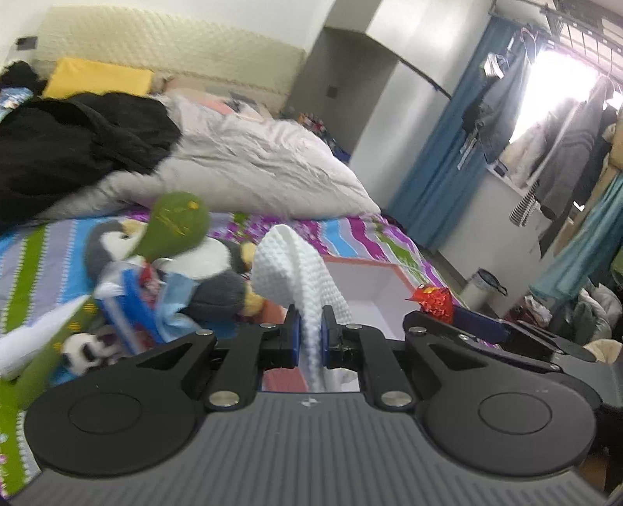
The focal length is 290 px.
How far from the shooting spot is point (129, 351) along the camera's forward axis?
1.112 ft

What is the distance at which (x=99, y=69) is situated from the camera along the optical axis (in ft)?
3.50

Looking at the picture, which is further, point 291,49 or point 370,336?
point 291,49

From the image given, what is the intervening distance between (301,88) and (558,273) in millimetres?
1992

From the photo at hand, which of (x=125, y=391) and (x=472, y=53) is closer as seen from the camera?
(x=125, y=391)

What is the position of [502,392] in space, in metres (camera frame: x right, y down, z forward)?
(0.047, 0.036, 0.054)

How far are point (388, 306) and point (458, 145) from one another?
2.04 m

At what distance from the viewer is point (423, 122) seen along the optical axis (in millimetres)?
2129

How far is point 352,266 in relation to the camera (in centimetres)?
58.9

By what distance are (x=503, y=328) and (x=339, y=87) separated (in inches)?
90.34

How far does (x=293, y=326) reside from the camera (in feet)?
0.36

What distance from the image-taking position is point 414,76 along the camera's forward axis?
5.769ft

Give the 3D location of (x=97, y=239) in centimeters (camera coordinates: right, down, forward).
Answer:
(-34.3, -1.0, 37.8)

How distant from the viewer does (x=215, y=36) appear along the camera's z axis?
1392mm

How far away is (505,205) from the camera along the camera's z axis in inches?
76.25

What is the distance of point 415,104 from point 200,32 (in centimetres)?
161.6

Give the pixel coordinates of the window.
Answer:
(561, 90)

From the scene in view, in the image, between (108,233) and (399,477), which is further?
(108,233)
